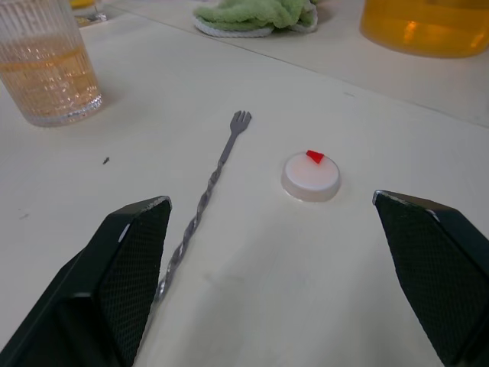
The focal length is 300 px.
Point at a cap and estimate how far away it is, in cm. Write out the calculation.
Position in the image: (309, 175)
Opposite edges: (284, 166), (339, 187)
Apparent size = √((339 − 284)² + (187 − 166)²) = 59 px
Actual size ≈ 3.8 cm
Depth = focal length × actual size ÷ apparent size = 300 × 3.8 ÷ 59 = 19.3 cm
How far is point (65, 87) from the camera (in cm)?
24.2
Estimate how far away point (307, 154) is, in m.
0.202
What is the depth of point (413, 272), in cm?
7.9
